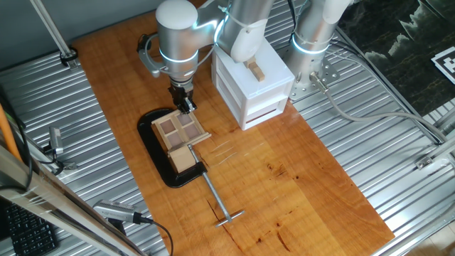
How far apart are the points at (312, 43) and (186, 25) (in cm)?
47.7
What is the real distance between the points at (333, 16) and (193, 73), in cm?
43.9
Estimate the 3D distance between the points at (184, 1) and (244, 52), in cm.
17.8
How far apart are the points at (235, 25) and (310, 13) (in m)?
0.328
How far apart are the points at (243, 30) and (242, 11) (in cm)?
4.3
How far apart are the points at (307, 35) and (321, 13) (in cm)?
10.0
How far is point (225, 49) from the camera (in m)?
0.807
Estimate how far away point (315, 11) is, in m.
0.952
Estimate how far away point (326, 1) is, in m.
0.887
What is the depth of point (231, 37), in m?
0.777
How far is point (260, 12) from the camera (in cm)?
72.4
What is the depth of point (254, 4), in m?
0.708
